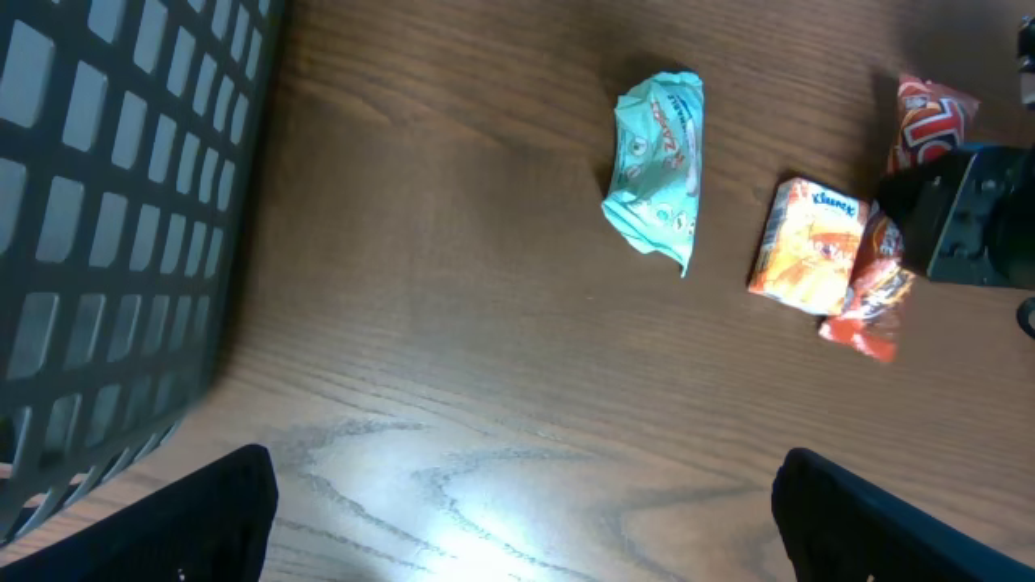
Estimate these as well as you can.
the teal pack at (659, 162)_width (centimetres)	5.1
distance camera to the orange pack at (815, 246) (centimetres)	31.7
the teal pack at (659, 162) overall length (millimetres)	108
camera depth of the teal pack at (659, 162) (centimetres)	30.6
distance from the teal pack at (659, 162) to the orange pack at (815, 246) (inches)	4.3
